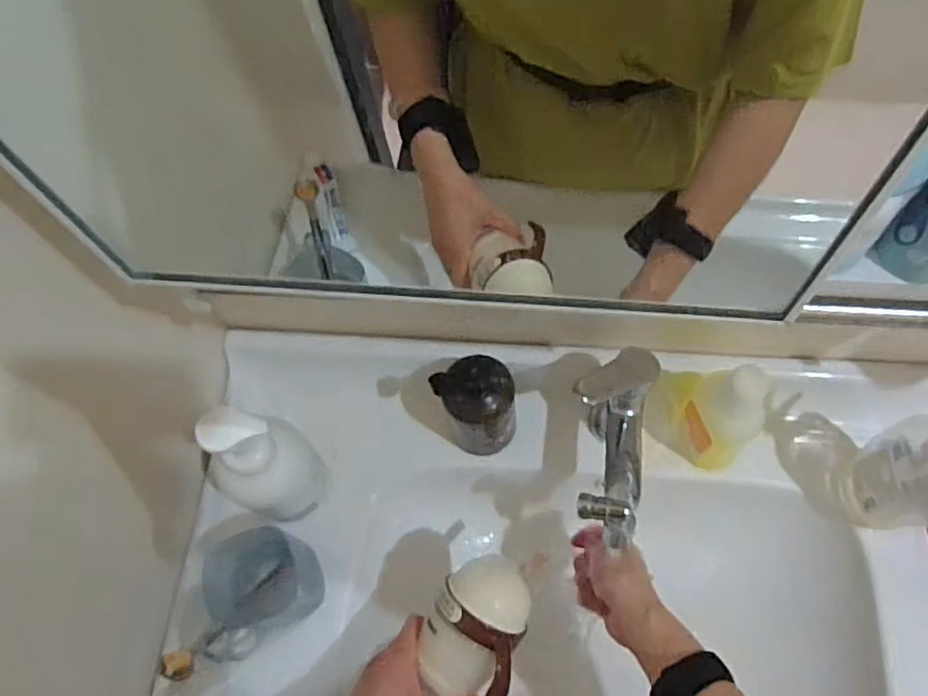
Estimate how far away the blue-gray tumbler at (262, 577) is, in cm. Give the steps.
Edge pixels: (202, 577), (323, 577)
Physical span: about 11.1 cm
Span in the image = 323 - 202 = 121 px
Focal length: about 650 px
Distance from the camera = focal length * physical span / span in the image = 650 * 11.1 / 121 = 59.6 cm
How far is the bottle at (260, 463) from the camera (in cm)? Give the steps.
Edge pixels: (193, 429), (324, 494)
Physical span: about 12.8 cm
Span in the image = sqrt((324 - 193)^2 + (494 - 429)^2) = 146 px
Distance from the camera = focal length * physical span / span in the image = 650 * 12.8 / 146 = 57.0 cm
